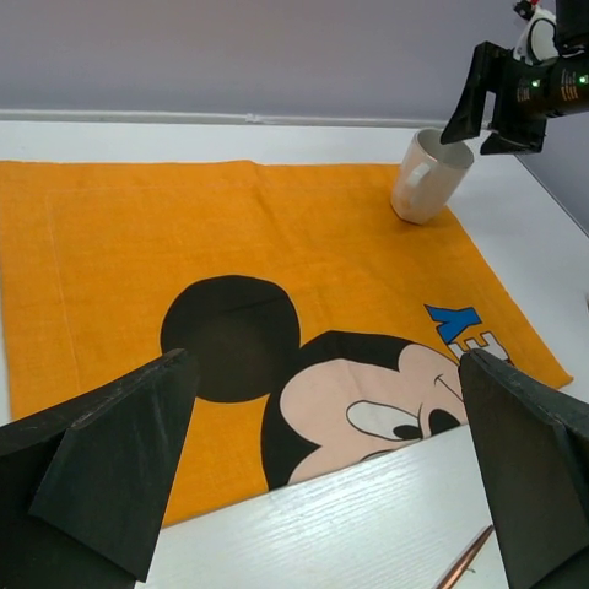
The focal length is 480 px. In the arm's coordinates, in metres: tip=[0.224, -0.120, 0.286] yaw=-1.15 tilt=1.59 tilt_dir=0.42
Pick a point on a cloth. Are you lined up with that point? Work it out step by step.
Cloth: at (328, 315)
Where the gripper would land if it went straight down: (224, 557)
Gap right in the image ≈ 0.074 m
Gap up in the image ≈ 0.242 m
Image right, in the arm's axes = (cos(yaw), sin(yaw)) = (cos(-1.15), sin(-1.15)) = (0.408, -0.913)
Image up, in the arm's axes = (-sin(yaw), cos(yaw)) = (0.913, 0.408)
Move = gap right * image right + gap up * image up = 0.074 * (0.408, -0.913) + 0.242 * (0.913, 0.408) = (0.251, 0.031) m
Goal = tip + move = (0.224, -0.120) + (0.251, 0.031) = (0.475, -0.089) m
Length of the move = sqrt(0.251^2 + 0.031^2) = 0.253 m
Lined up (within 0.02 m)? 0.253 >= 0.02, so no
